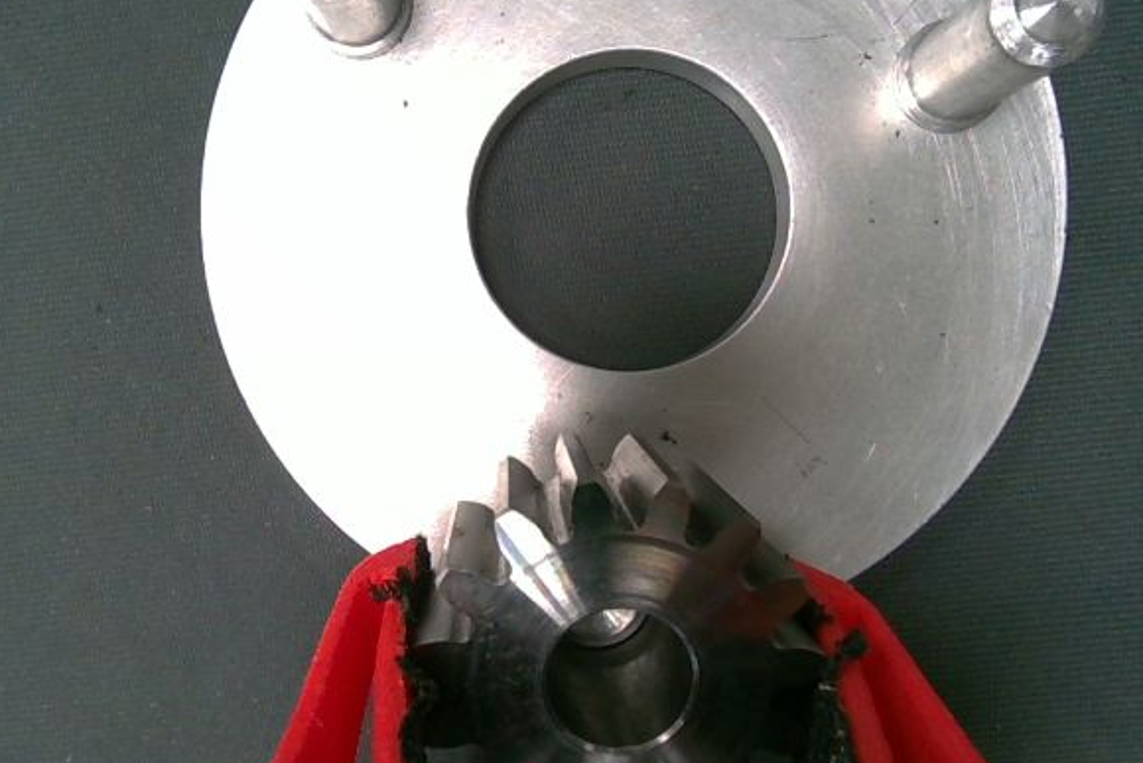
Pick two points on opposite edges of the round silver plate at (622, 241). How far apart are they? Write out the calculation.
Actual span ≈ 13.1 cm
Endpoints: (203, 241), (1063, 241)
Apparent span = 1063 - 203 = 860 px
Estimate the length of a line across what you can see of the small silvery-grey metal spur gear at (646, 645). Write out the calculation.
Actual span ≈ 4.0 cm
Endpoints: (416, 645), (814, 645)
Apparent span = 814 - 416 = 398 px
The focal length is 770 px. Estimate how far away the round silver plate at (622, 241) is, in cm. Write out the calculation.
Distance from the camera = focal length × actual span / apparent span = 770 × 13.1 / 860 = 11.7 cm
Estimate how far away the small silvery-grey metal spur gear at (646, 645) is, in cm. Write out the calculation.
Distance from the camera = focal length × actual span / apparent span = 770 × 4.0 / 398 = 7.7 cm
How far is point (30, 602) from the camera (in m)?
0.13
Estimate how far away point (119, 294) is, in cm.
12.6
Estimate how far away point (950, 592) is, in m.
0.13
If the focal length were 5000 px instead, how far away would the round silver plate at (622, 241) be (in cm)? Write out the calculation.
Distance from the camera = focal length × actual span / apparent span = 5000 × 13.1 / 860 = 76.2 cm
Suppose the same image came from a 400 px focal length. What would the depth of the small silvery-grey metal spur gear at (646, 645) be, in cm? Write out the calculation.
Distance from the camera = focal length × actual span / apparent span = 400 × 4.0 / 398 = 4.0 cm
